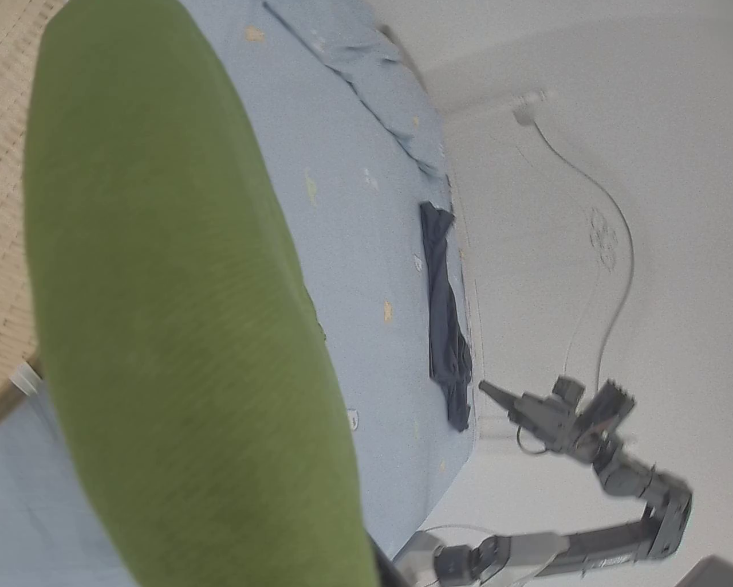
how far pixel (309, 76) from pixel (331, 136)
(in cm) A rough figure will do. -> approx 11 centimetres
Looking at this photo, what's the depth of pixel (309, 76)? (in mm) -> 432 millimetres from the camera.
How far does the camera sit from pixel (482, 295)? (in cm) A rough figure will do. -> Pixel (482, 295) sits about 116 centimetres away.
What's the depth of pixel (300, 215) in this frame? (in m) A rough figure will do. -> Depth: 0.33 metres.
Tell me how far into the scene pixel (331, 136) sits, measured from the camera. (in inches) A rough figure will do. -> 18 inches, roughly.
